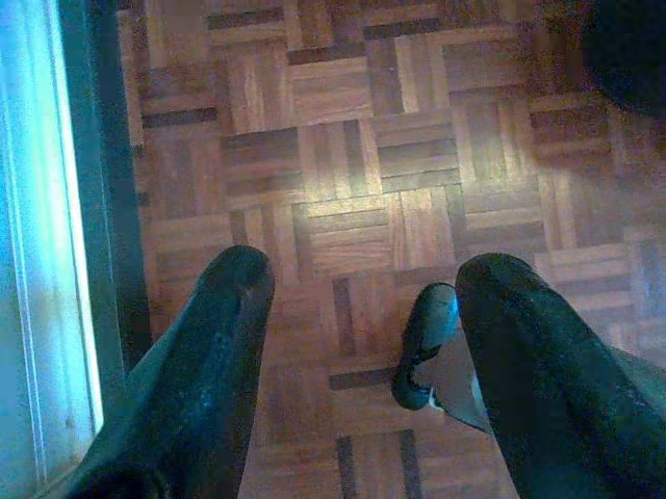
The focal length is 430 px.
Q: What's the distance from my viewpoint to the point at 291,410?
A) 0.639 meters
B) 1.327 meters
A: A
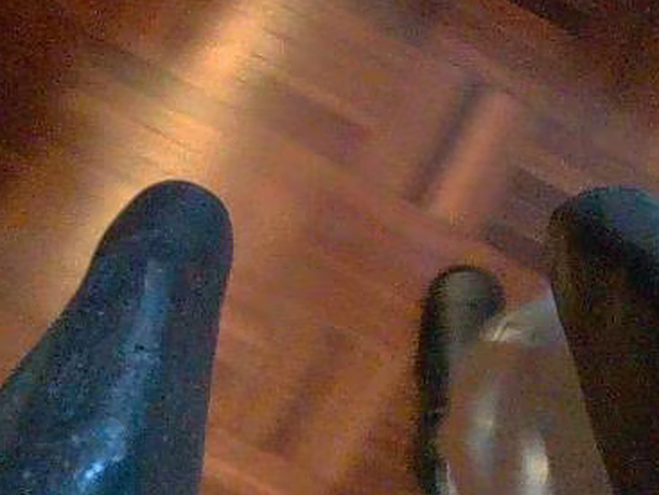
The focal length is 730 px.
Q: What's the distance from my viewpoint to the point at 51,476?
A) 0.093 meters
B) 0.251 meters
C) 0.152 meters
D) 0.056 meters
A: D
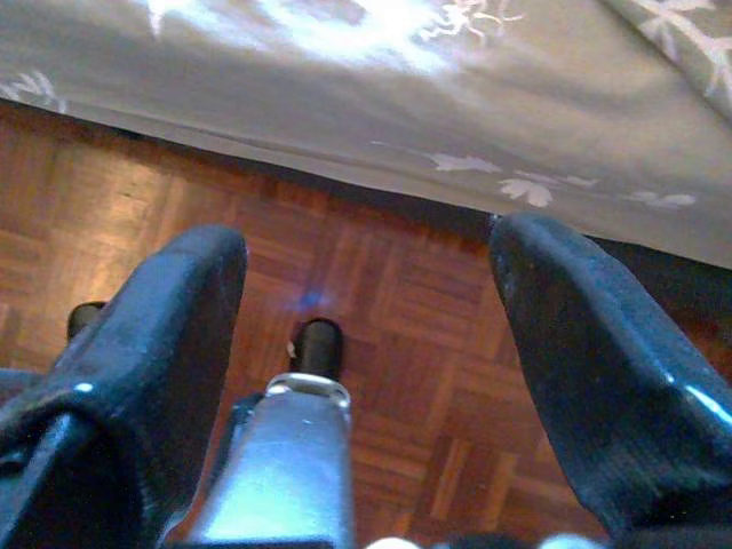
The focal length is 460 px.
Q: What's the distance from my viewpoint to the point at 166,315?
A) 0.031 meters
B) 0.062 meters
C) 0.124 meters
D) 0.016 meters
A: B
